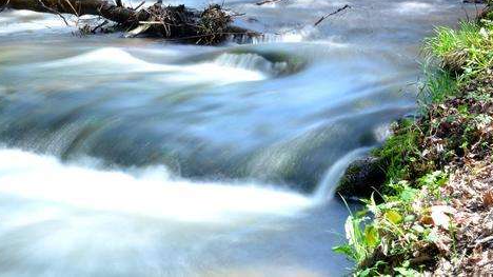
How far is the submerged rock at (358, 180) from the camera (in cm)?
460.9
